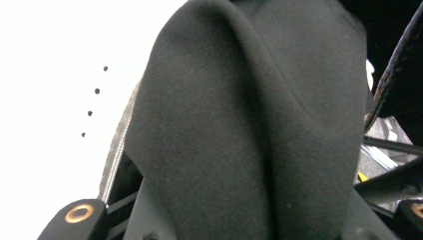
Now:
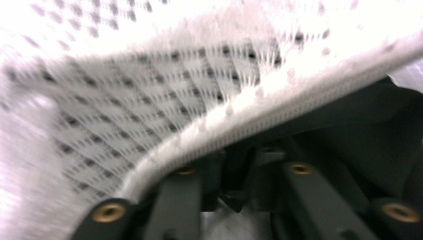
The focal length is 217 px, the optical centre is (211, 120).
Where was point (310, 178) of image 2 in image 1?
on the gripper
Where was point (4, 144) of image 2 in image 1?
out of view
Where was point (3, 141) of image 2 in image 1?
out of view
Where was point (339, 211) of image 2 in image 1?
on the gripper
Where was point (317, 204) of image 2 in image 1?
on the gripper
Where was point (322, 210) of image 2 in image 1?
on the gripper
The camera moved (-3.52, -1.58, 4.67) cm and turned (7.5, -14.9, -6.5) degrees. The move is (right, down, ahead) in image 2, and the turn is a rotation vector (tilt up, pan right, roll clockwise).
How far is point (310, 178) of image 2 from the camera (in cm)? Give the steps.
Same point in image 1: it moves with the camera, so can't triangulate
Depth ≈ 6.7 cm
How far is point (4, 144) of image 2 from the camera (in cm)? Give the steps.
Same point in image 1: out of view, so can't triangulate
Depth ≈ 10.9 cm
